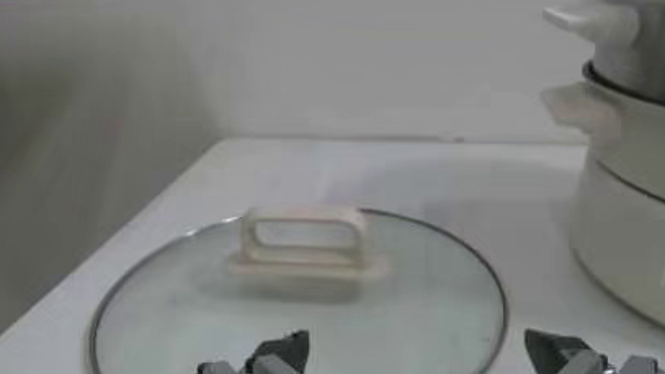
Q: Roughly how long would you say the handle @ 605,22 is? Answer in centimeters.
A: Around 6.2 centimeters long.
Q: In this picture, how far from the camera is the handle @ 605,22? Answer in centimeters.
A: 32.8 centimeters or so.
